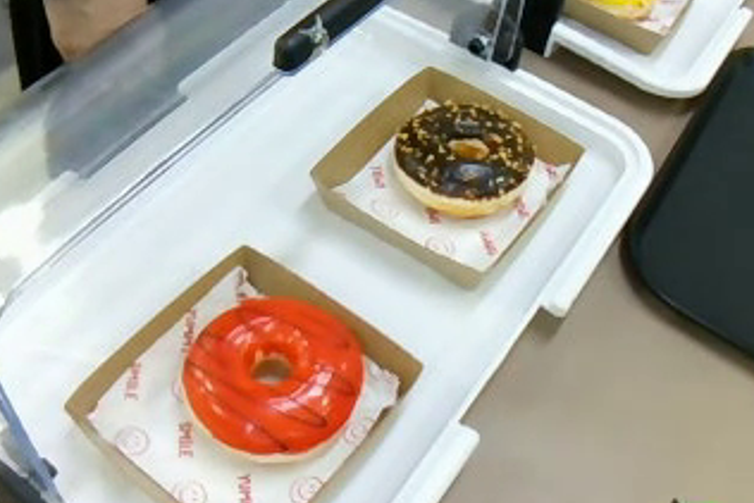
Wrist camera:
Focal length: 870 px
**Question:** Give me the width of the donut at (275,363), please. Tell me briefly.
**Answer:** Around 88 mm, I'd say.

